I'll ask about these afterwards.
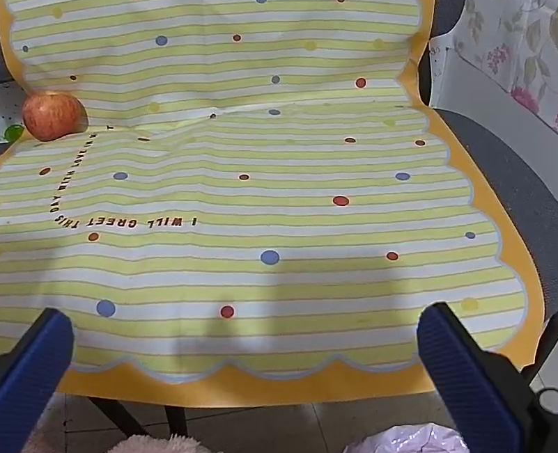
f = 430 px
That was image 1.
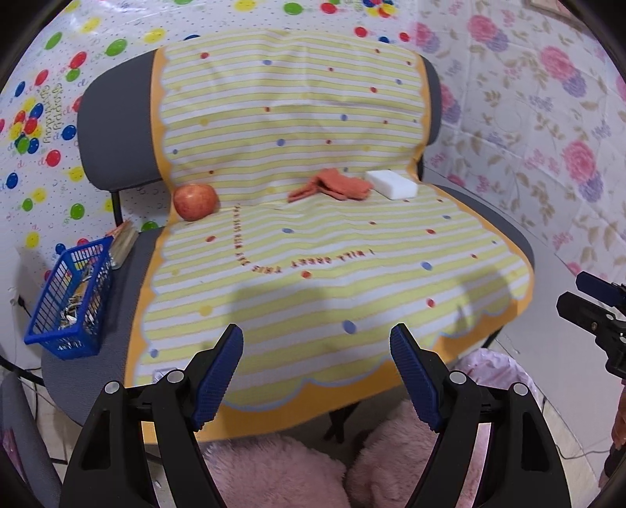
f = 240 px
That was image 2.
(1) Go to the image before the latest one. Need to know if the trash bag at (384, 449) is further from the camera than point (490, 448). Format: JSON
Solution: {"result": true}
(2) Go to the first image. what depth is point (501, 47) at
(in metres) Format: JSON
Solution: {"result_m": 0.665}
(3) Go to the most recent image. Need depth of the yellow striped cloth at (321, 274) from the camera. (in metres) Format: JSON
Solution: {"result_m": 0.258}
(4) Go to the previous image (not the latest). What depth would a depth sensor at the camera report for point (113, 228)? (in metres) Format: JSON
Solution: {"result_m": 0.357}
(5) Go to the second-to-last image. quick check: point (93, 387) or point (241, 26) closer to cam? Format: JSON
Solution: {"result": "point (93, 387)"}
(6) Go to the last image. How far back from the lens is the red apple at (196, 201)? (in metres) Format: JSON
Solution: {"result_m": 0.361}
